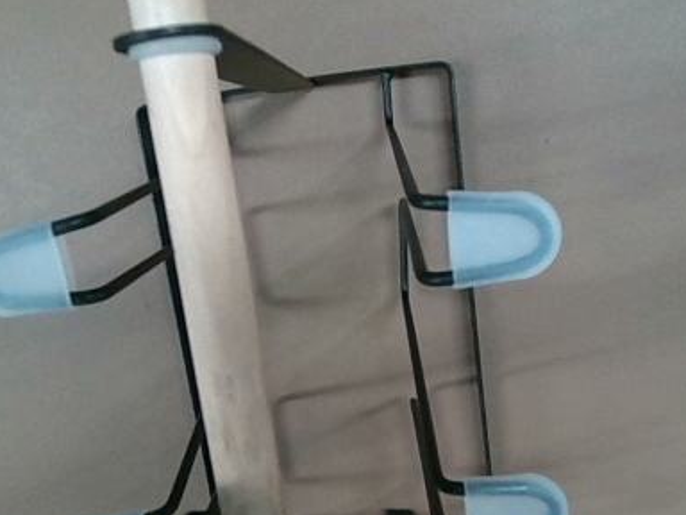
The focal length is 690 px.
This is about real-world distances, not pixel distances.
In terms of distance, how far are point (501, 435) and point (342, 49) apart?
186 millimetres

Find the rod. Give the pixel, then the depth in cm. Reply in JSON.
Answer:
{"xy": [204, 244], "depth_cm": 12.4}

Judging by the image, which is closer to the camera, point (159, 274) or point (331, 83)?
point (331, 83)

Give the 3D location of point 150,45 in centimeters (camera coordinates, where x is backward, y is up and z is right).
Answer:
(-11.6, 3.5, -3.2)

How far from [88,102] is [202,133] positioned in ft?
0.668

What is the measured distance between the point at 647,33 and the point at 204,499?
0.288 meters

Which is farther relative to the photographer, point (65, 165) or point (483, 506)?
point (65, 165)

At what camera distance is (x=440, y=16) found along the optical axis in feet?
0.934

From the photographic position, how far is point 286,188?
302 mm

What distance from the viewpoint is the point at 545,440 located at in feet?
1.041

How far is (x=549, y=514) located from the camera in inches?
6.42

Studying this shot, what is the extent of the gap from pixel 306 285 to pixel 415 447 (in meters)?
0.093

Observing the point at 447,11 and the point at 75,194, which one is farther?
the point at 75,194

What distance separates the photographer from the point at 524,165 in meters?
0.294

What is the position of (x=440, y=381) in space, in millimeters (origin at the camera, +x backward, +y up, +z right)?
(-315, -57, 44)

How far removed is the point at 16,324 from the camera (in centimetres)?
32.3

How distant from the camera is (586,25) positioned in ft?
0.924

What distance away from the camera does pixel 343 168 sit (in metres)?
0.299
